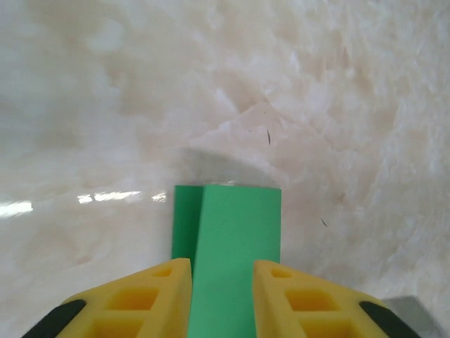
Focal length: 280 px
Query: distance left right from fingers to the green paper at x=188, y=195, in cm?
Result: left by 2.4 centimeters
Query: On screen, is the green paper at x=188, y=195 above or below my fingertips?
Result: above
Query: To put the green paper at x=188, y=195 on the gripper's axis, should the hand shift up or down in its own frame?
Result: down
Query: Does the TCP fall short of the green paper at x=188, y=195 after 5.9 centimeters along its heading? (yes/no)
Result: yes
